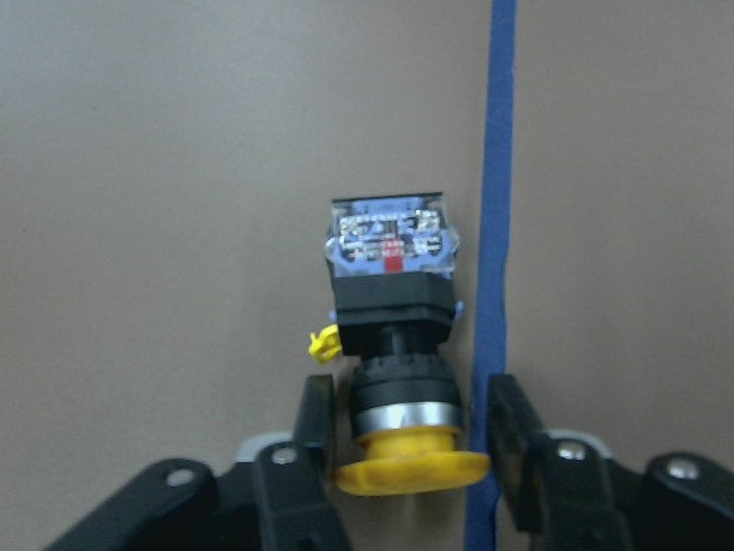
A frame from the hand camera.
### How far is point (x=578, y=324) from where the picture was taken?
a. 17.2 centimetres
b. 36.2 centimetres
a

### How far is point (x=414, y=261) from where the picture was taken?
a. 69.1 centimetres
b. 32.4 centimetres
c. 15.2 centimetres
c

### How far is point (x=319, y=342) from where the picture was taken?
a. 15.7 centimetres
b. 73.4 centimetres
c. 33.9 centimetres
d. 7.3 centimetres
a

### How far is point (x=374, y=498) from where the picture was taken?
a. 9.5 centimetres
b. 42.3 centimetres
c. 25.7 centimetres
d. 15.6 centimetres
d

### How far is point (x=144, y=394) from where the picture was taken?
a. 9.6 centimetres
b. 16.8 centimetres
b

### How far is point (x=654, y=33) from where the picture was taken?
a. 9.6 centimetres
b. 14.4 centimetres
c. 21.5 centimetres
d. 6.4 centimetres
c

